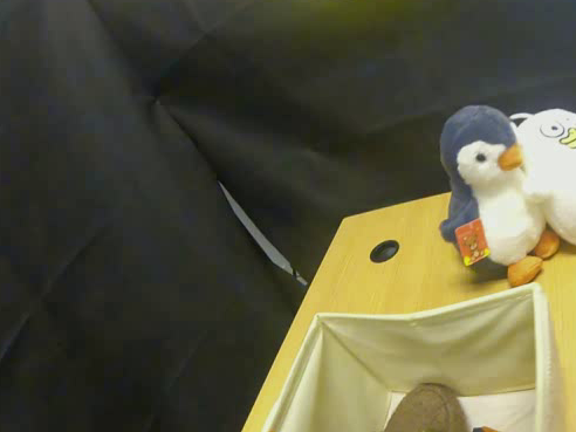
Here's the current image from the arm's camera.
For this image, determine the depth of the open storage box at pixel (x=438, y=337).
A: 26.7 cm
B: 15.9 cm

A

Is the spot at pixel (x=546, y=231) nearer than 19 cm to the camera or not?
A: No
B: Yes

A

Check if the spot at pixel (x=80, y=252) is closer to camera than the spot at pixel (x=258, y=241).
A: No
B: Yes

B

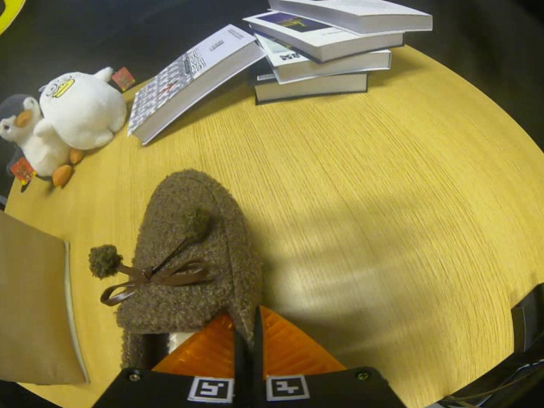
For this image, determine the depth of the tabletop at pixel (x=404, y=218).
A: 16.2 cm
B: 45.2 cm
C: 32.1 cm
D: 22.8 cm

D

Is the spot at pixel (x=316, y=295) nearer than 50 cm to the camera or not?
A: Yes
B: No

A

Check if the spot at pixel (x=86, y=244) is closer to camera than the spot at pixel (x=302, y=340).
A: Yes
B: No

B

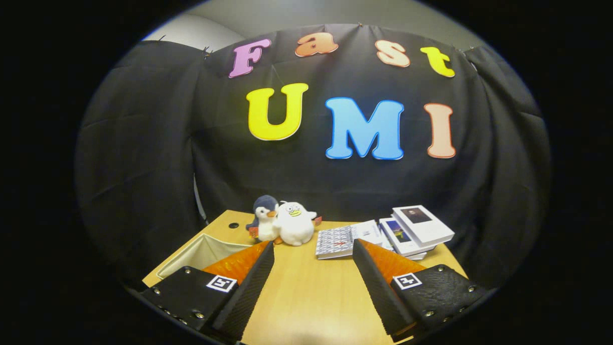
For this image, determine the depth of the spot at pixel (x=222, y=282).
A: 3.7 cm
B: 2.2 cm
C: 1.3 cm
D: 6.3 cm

D

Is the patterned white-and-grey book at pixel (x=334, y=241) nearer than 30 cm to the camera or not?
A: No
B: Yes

A

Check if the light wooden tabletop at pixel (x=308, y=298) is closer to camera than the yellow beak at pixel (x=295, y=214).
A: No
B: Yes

B

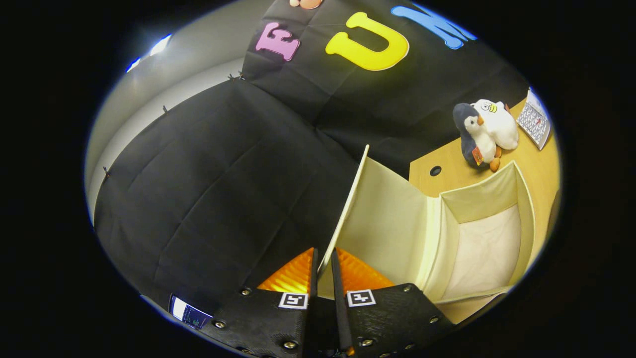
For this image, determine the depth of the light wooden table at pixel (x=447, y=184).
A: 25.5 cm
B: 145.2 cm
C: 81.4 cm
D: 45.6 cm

D

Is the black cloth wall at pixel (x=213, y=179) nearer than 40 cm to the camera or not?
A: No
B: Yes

A

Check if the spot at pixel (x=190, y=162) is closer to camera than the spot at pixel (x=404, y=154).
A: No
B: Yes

B

